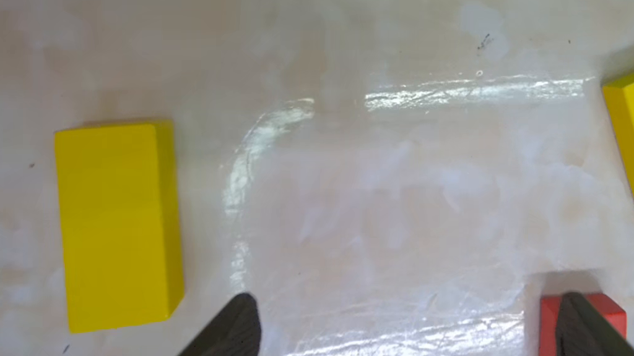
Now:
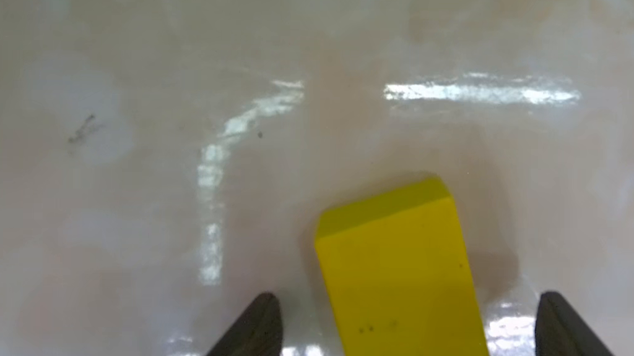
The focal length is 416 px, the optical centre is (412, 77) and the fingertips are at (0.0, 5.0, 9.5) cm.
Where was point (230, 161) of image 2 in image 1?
[556, 57]
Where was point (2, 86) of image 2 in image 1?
[445, 20]
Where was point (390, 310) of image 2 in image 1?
out of view
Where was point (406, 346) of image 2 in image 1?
out of view
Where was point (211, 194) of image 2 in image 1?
[548, 76]
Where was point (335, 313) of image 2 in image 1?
[632, 127]
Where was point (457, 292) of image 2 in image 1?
out of view
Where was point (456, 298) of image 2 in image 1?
out of view
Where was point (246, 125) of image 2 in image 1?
[563, 37]
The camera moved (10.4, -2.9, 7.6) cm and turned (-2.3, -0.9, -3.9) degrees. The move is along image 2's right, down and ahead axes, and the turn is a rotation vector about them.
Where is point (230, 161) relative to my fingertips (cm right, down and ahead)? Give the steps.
Match in image 1: (556, 57)
Lens distortion: small
Without the rotation = (556, 57) rotated by (2.3, 0.9, 3.9) degrees = (565, 50)
Disparity in x = 565 - 230 = 335 px
Pixels from centre = 565 - 412 = 153 px
Depth = (focal length * move right - pixels from centre * move ahead) / disparity = (416 * 10.4 - 153 * 7.6) / 335 = (4326.4 - 1162.8) / 335 = 3163.6 / 335 = 9.4 cm
Right of the camera = (x - centre x) * depth / focal length = (230 - 412) * 9.4 / 416 = -4.1 cm
Down from the camera = (y - centre y) * depth / focal length = (161 - 77) * 9.4 / 416 = 1.9 cm
Offset = (right, down, depth) - fingertips = (-4.1, 1.9, 9.4) - (0.0, 5.0, 9.5) = (-4.1, -3.1, -0.1) cm
Between the fingers? no
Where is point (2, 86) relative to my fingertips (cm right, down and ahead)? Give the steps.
Match in image 1: (445, 20)
Lens distortion: small
Without the rotation = (445, 20) rotated by (2.3, 0.9, 3.9) degrees = (456, 5)
Disparity in x = 456 - 2 = 454 px
Pixels from centre = 456 - 412 = 44 px
Depth = (focal length * move right - pixels from centre * move ahead) / disparity = (416 * 10.4 - 44 * 7.6) / 454 = (4326.4 - 334.4) / 454 = 3992 / 454 = 8.8 cm
Right of the camera = (x - centre x) * depth / focal length = (2 - 412) * 8.8 / 416 = -8.7 cm
Down from the camera = (y - centre y) * depth / focal length = (86 - 77) * 8.8 / 416 = 0.2 cm
Offset = (right, down, depth) - fingertips = (-8.7, 0.2, 8.8) - (0.0, 5.0, 9.5) = (-8.7, -4.8, -0.7) cm
Between the fingers? no
